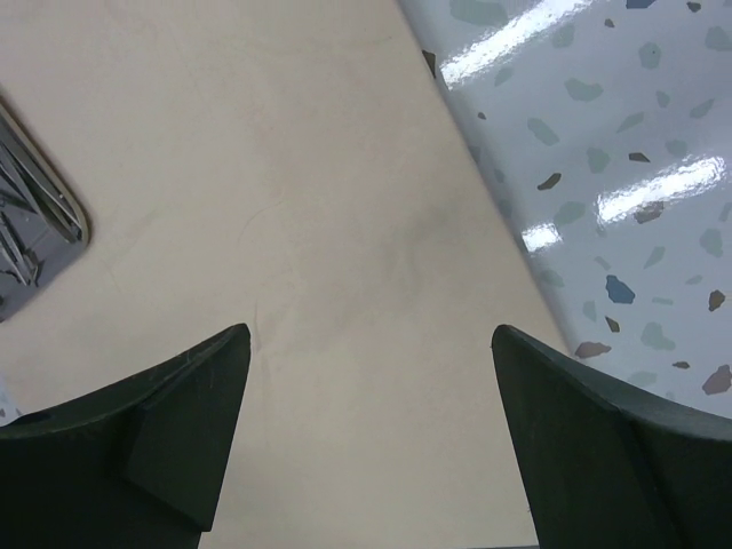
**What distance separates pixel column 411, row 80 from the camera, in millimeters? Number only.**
255

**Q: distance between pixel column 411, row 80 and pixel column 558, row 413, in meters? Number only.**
0.213

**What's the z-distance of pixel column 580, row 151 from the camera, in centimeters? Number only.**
24.4

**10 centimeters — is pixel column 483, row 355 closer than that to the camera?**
No

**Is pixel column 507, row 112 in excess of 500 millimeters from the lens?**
No

